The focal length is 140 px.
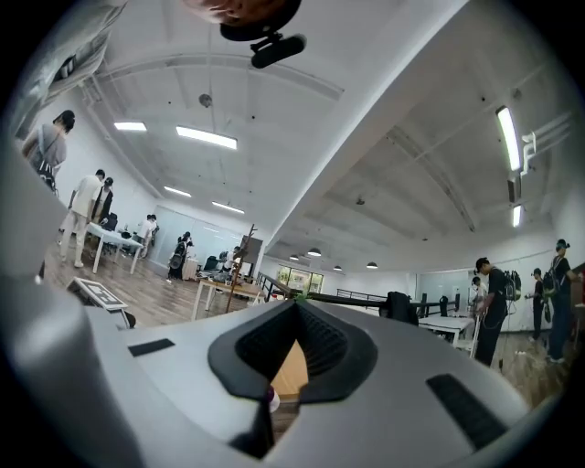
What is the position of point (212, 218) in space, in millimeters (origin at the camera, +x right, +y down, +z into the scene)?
(-3528, -584, 5323)

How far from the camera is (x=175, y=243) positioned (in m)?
4.46

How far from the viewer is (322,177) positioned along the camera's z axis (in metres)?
1.32

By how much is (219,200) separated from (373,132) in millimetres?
6453

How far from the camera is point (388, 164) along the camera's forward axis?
233.6 cm

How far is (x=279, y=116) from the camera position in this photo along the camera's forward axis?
2.04 metres

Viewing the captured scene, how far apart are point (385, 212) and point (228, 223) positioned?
19.298ft

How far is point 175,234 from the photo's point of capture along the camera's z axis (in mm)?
4578

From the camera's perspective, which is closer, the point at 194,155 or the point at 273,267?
the point at 194,155

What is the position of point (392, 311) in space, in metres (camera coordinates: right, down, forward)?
(1.201, 0.977, 1.375)

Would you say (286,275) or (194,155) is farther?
(286,275)

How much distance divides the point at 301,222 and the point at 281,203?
129.1 cm

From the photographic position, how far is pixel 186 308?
1893 millimetres

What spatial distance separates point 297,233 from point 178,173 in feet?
19.24

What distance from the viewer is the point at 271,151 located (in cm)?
286.7

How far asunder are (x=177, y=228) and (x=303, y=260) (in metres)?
6.30

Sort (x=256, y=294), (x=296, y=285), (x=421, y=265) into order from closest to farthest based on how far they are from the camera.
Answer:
1. (x=256, y=294)
2. (x=421, y=265)
3. (x=296, y=285)

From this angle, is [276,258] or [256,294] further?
[276,258]

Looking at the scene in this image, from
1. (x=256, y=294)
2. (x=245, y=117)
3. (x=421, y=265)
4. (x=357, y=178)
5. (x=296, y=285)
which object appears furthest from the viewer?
(x=296, y=285)

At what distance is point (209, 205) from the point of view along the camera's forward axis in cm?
544.9

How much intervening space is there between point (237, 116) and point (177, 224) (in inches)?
195.87

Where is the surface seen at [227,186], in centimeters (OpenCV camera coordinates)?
(-252.4, -168.4, 464.0)

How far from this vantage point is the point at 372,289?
6.65 metres
